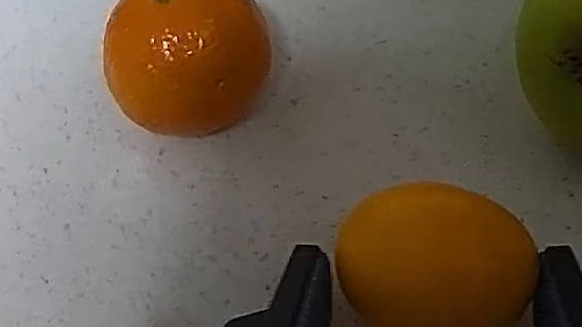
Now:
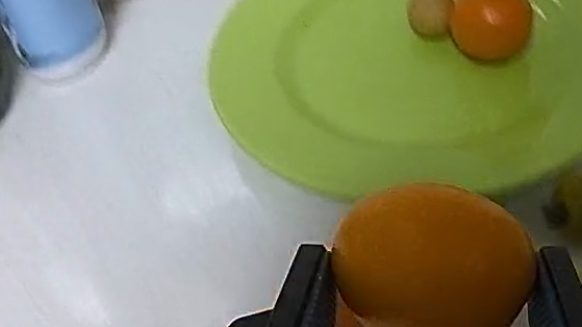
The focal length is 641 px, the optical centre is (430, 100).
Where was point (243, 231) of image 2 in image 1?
out of view
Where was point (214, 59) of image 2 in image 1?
out of view
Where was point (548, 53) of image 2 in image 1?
out of view
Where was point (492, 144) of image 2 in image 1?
out of view
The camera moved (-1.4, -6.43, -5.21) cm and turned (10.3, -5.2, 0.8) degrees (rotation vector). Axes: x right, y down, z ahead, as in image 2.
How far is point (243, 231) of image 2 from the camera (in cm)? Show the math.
Match in image 1: out of view, so can't triangulate
Estimated depth ≈ 25.9 cm
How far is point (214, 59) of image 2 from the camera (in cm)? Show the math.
Match in image 1: out of view, so can't triangulate
Estimated depth ≈ 31.3 cm
